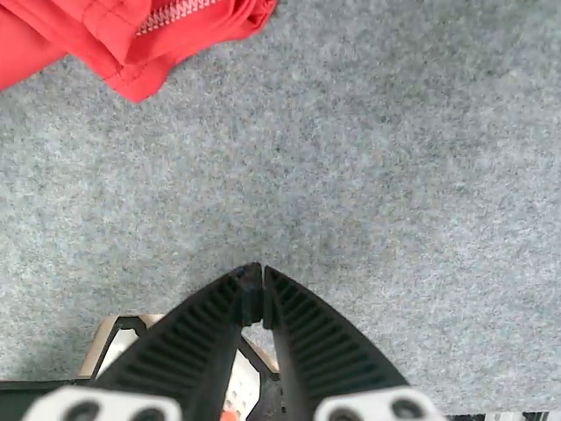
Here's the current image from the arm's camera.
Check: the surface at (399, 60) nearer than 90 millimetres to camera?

No

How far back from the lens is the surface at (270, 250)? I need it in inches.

That's 9.2 inches.

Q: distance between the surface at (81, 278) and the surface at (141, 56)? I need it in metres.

Close to 0.146 metres.

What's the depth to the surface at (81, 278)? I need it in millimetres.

Somewhere near 244 millimetres.

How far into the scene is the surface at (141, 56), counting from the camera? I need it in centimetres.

Depth: 16.6 centimetres.

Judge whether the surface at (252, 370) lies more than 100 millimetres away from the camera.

Yes

